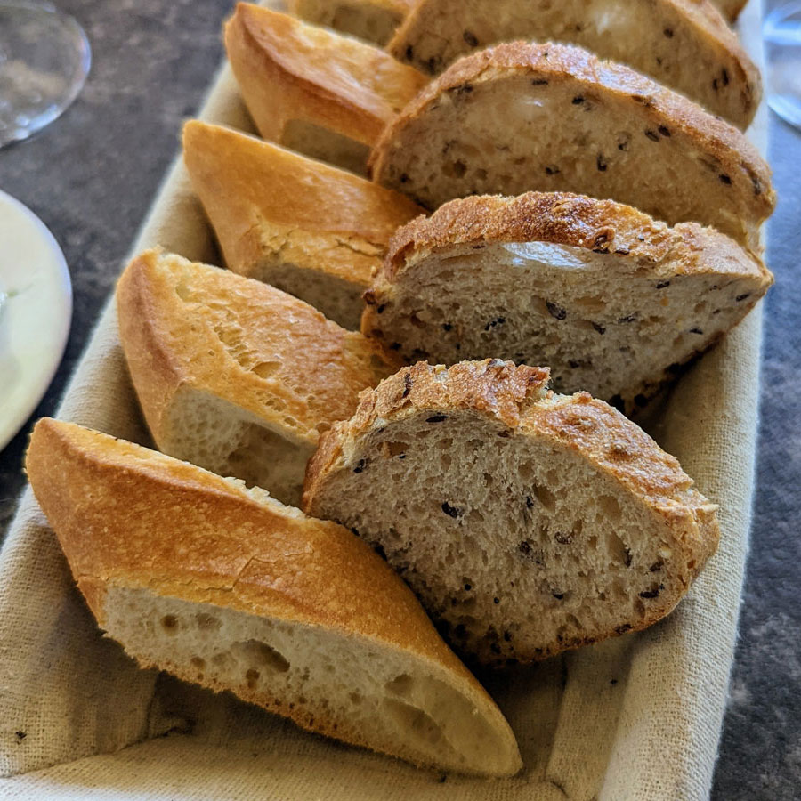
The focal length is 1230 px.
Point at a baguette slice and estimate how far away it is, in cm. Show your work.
Position in the image: (258, 603)
Opposite edges: (27, 461), (518, 760)
Span in the image = √((518 - 27)² + (760 - 461)²) = 575 px
Actual span ≈ 10.0 cm
Distance from the camera = focal length · actual span / span in the image = 1230 · 10.0 / 575 = 21.4 cm
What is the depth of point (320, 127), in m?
0.27
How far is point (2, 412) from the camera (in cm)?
26.2
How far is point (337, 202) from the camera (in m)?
0.25
